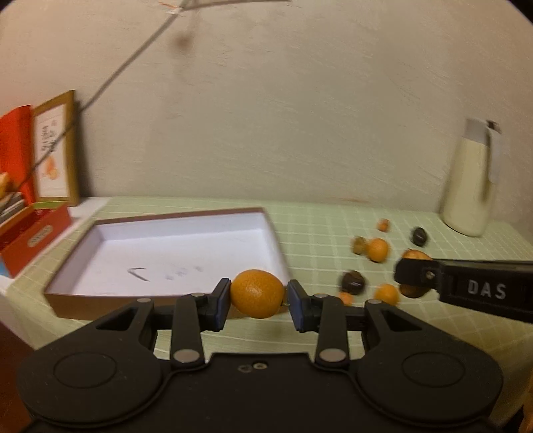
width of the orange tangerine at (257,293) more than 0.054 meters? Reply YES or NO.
NO
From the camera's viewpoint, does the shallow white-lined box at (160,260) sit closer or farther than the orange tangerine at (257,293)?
Farther
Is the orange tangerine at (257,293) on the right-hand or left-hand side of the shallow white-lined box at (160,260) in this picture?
Right
